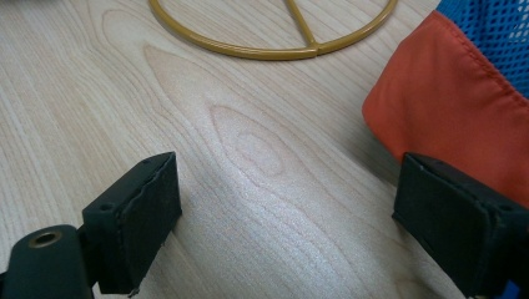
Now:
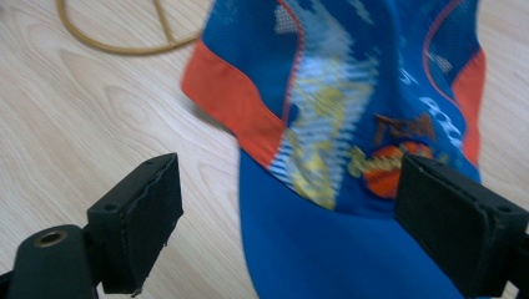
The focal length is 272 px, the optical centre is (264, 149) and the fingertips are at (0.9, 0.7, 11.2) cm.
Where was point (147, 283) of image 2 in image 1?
out of view
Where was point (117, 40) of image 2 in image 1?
[227, 36]
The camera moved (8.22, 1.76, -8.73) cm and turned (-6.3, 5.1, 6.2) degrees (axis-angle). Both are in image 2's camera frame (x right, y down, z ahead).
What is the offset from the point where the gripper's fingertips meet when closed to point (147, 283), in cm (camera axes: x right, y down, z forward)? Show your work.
Same point in image 1: out of view, so can't triangulate
Estimated depth ~ 15.3 cm
Right of the camera = (x - centre x) * depth / focal length = (147 - 264) * 15.3 / 272 = -6.6 cm
Down from the camera = (y - centre y) * depth / focal length = (283 - 149) * 15.3 / 272 = 7.5 cm
Offset = (right, down, depth) - fingertips = (-6.6, 7.5, 15.3) - (0.9, 0.7, 11.2) = (-7.5, 6.8, 4.1) cm
Would the fingertips close on that exact spot? no
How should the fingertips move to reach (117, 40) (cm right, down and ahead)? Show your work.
Same point in image 1: (227, 36)
Lens distortion: small
Corrected for the turn = (227, 36) rotated by (6.3, -5.1, -6.2) degrees = (185, 3)
Shift in x = 185 - 117 = 68 px
Pixels from centre = 185 - 264 = -79 px
Depth = (focal length * move right - pixels from centre * move ahead) / shift = (272 * 8.22 - (-79) * (-8.73)) / 68 = (2235.84 - 689.67) / 68 = 1546.17 / 68 = 22.7 cm
Right of the camera = (x - centre x) * depth / focal length = (117 - 264) * 22.7 / 272 = -12.3 cm
Down from the camera = (y - centre y) * depth / focal length = (40 - 149) * 22.7 / 272 = -9.1 cm
Offset = (right, down, depth) - fingertips = (-12.3, -9.1, 22.7) - (0.9, 0.7, 11.2) = (-13.2, -9.8, 11.5) cm
Would the fingertips close on that exact spot? no
